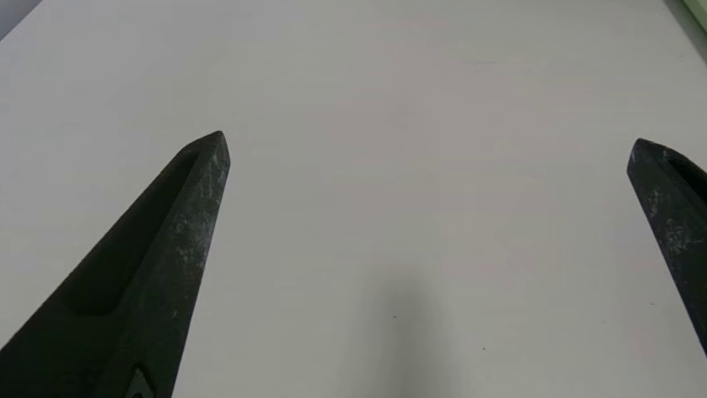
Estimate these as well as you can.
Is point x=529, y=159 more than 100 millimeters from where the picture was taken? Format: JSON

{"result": true}

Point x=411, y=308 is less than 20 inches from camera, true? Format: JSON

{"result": true}

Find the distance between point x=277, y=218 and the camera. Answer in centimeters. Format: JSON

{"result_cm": 22.8}

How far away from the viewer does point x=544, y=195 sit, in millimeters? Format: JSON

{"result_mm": 239}

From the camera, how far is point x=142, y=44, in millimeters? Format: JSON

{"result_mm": 313}

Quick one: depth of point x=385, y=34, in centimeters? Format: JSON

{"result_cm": 32.6}

